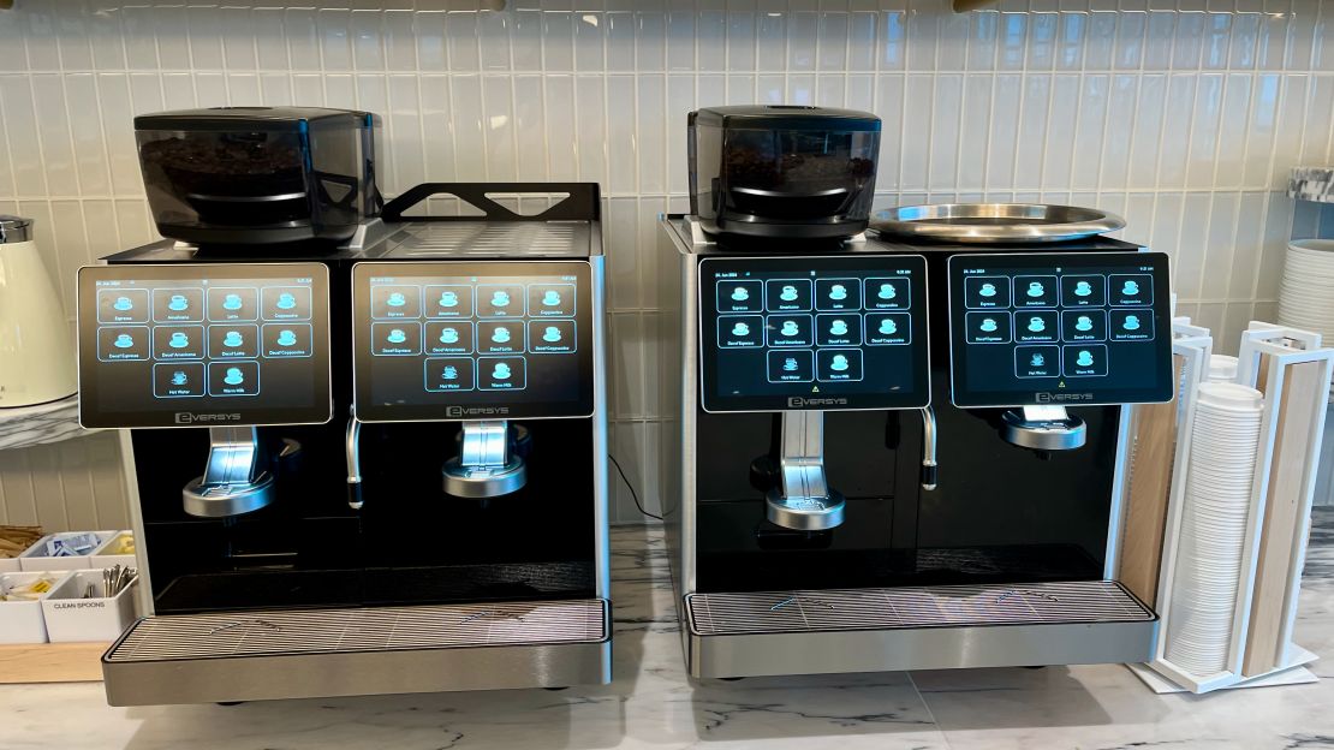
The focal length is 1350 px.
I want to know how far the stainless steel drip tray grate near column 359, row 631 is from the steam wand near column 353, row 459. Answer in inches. In the real scene, the stainless steel drip tray grate near column 359, row 631 and the steam wand near column 353, row 459 are separated by 7.9 in, point to point.
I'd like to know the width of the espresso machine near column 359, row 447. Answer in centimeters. In reality, the espresso machine near column 359, row 447 is 65.7 cm wide.
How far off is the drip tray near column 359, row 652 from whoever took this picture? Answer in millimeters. The drip tray near column 359, row 652 appears at a camera distance of 1459 mm.
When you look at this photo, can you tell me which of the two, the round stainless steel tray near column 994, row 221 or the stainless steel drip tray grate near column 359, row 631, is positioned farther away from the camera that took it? Out of the round stainless steel tray near column 994, row 221 and the stainless steel drip tray grate near column 359, row 631, the one further from the camera is the round stainless steel tray.
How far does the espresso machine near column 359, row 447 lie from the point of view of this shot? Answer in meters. Seen from the camera, the espresso machine near column 359, row 447 lies at a depth of 1.519 m.
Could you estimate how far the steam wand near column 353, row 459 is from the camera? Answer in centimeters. The distance between the lens and the steam wand near column 353, row 459 is 144.9 cm.
